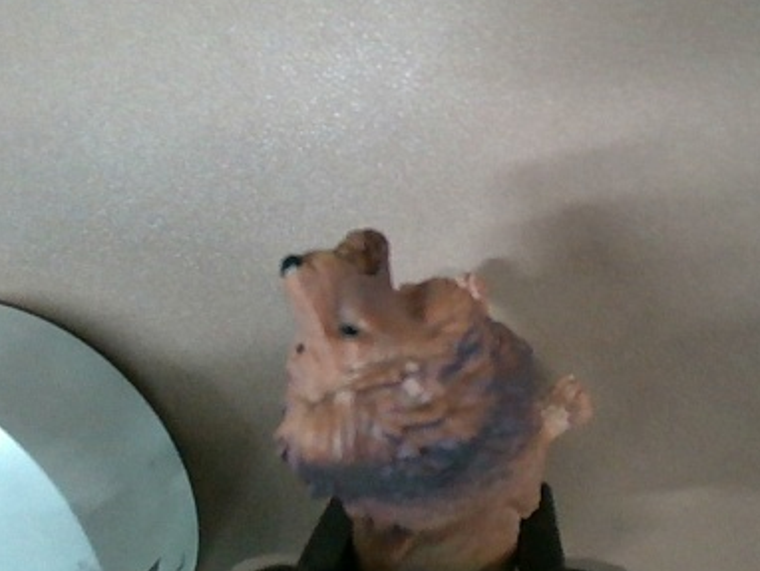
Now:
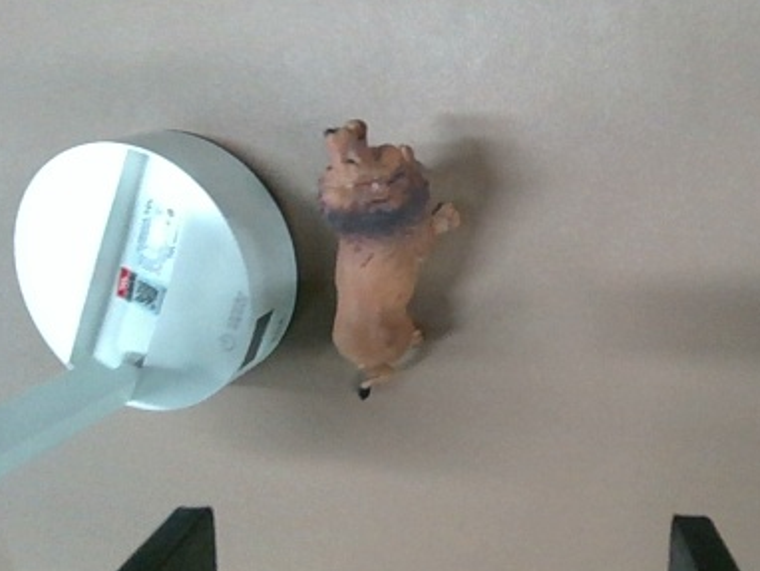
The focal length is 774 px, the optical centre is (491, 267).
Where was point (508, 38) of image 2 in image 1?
[454, 27]
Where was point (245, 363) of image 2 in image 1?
out of view
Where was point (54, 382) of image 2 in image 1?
out of view
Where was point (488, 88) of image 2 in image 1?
[437, 120]
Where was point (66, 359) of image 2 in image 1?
out of view
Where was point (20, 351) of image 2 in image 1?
out of view
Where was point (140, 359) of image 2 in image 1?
out of view
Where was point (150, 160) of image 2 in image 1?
out of view
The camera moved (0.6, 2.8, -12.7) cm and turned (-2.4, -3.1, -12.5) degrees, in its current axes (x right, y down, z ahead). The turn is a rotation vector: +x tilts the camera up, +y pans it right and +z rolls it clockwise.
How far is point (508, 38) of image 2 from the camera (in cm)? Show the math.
In image 1: (454, 27)
Lens distortion: small
Without the rotation = (454, 27) rotated by (2.4, 3.1, 12.5) degrees = (553, -7)
Shift in x = 553 − 508 = 45 px
Pixels from centre = 553 − 491 = 62 px
Depth = (focal length × move right − pixels from centre × move ahead) / shift = (774 × 0.6 − 62 × (-12.7)) / 45 = (464.4 − (-787.4)) / 45 = 1251.8 / 45 = 27.8 cm
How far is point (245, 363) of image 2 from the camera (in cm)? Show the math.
In image 1: out of view, so can't triangulate
Depth ≈ 32.5 cm
